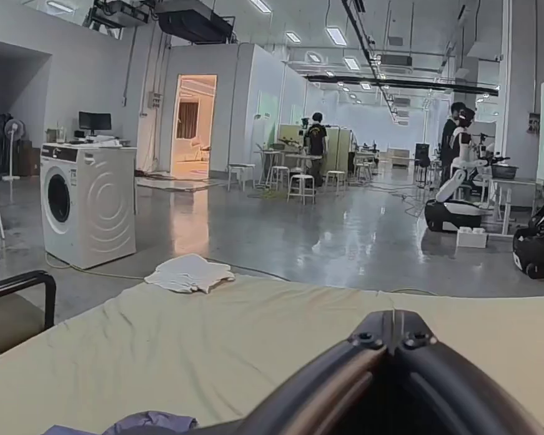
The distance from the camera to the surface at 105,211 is 254.6 centimeters.
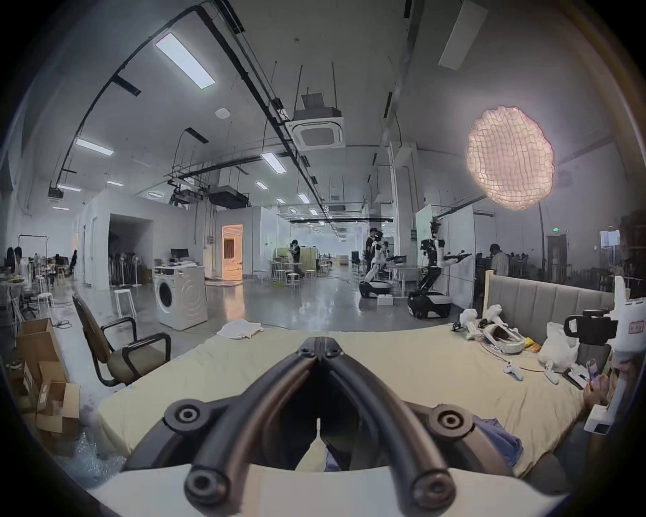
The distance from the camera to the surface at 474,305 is 242.0 centimeters.
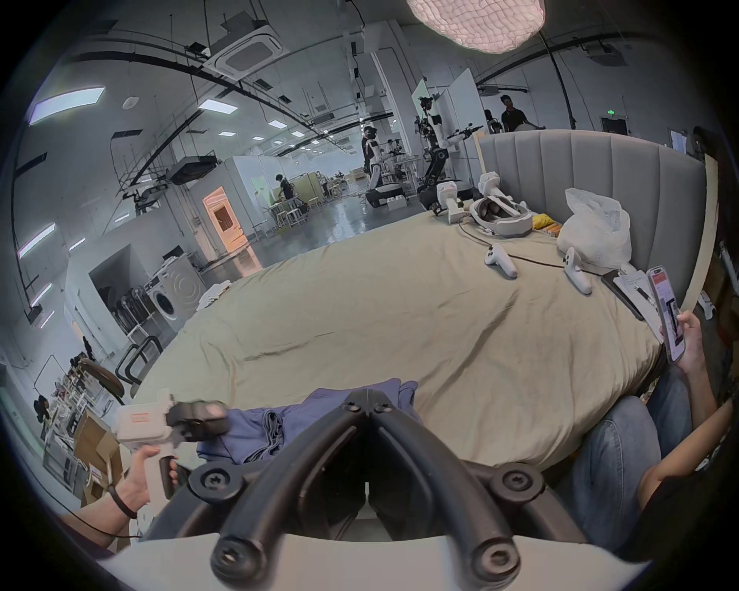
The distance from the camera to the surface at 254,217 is 618.2 centimeters.
